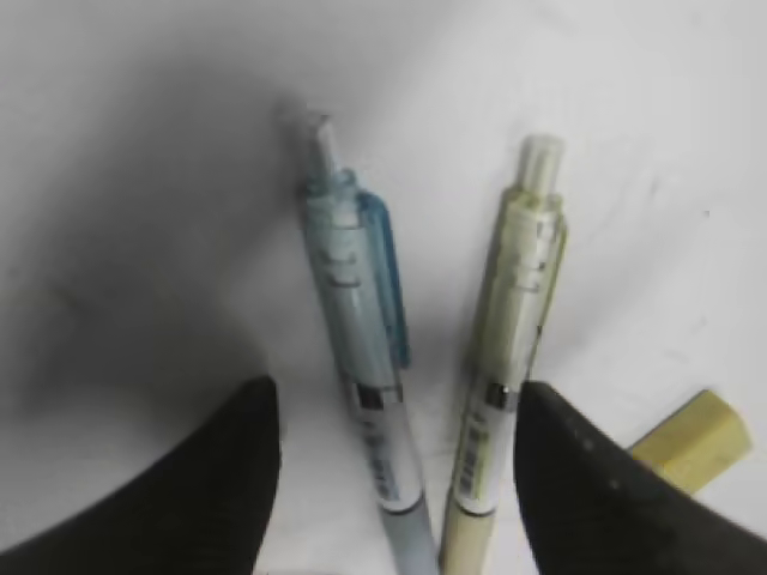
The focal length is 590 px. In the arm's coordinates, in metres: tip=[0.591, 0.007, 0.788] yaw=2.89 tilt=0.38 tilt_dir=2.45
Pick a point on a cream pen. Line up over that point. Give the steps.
Cream pen: pixel (511, 347)
Going straight down, the gripper lands at: (391, 413)
Gap right in the image ≈ 0.026 m
Gap up in the image ≈ 0.010 m
Image right, in the arm's axes = (cos(yaw), sin(yaw)) = (cos(2.89), sin(2.89)) = (-0.969, 0.249)
Image up, in the arm's axes = (-sin(yaw), cos(yaw)) = (-0.249, -0.969)
Move = gap right × image right + gap up × image up = 0.026 × (-0.969, 0.249) + 0.010 × (-0.249, -0.969) = (-0.028, -0.003) m
Target = tip + move = (0.591, 0.007) + (-0.028, -0.003) = (0.563, 0.004) m
Distance to move = √((-0.028)² + (-0.003)²) = 0.028 m
Lined up to begin with (within 0.02 m)? 0.028 ≥ 0.02, so no
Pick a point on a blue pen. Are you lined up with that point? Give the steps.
Blue pen: pixel (358, 361)
Going straight down, the gripper lands at: (391, 413)
Gap right in the image ≈ -0.007 m
Gap up in the image ≈ 0.014 m
Image right, in the arm's axes = (cos(yaw), sin(yaw)) = (cos(2.89), sin(2.89)) = (-0.969, 0.249)
Image up, in the arm's axes = (-sin(yaw), cos(yaw)) = (-0.249, -0.969)
Move = gap right × image right + gap up × image up = -0.007 × (-0.969, 0.249) + 0.014 × (-0.249, -0.969) = (0.003, -0.015) m
Target = tip + move = (0.591, 0.007) + (0.003, -0.015) = (0.594, -0.008) m
Distance to move = √(0.003² + (-0.015)²) = 0.015 m
Lined up (within 0.02 m)? 0.015 < 0.02, so yes
